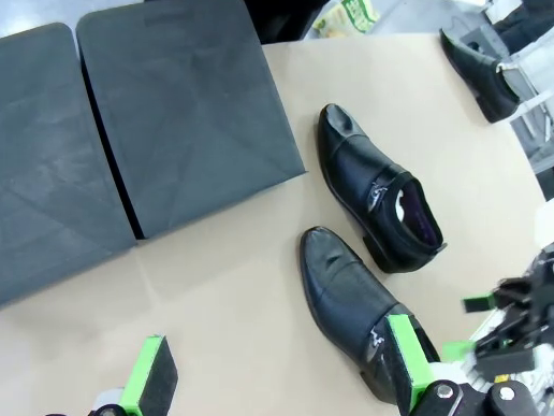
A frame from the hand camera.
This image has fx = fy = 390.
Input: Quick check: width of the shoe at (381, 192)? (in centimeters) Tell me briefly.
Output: A grasp on the shoe at (381, 192) requires a jaw opening of about 10 cm.
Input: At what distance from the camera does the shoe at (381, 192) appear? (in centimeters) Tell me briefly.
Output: The shoe at (381, 192) lies at roughly 50 cm from the camera.
